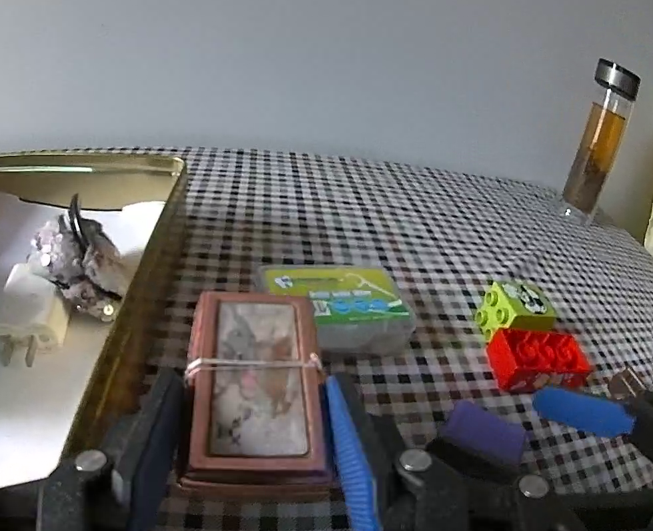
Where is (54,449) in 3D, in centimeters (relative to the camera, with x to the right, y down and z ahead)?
(-10.2, 7.2, 11.9)

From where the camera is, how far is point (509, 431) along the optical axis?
0.16 metres

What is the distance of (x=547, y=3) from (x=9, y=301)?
1.996 ft

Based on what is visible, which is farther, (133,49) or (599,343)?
(133,49)

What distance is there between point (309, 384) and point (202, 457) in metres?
0.04

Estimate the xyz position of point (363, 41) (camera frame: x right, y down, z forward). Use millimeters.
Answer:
(48, -236, 387)

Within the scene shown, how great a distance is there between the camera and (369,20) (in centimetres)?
37.4

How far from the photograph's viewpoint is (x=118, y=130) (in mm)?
385

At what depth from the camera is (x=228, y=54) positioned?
0.37 meters

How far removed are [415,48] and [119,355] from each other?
1.392ft

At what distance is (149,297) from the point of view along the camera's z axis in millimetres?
169

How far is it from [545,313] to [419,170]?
11.10 inches

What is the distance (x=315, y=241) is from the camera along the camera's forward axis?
0.29 m

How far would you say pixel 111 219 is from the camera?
10.05 inches

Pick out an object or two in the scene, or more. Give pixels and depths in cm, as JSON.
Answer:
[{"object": "white plug", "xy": [31, 317], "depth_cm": 14.6}, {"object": "purple stone", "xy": [82, 258], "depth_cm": 16.1}, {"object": "gold tin tray", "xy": [131, 330], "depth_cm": 13.9}, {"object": "brown card box", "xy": [255, 391], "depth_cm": 11.2}]

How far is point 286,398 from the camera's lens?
112 mm

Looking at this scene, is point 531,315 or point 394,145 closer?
point 531,315

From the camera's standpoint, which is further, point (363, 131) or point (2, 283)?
point (363, 131)
